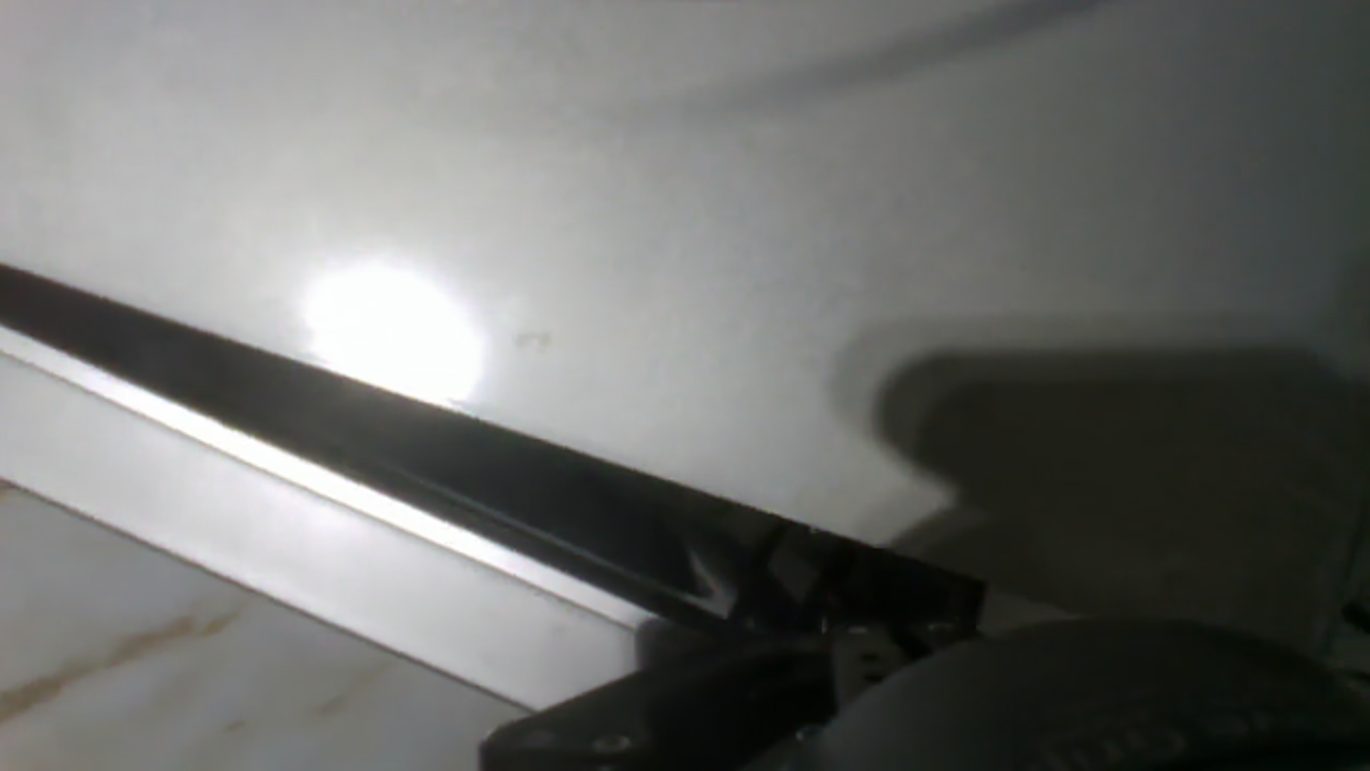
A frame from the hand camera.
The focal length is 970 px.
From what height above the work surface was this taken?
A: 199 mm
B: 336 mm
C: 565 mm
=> A: 199 mm
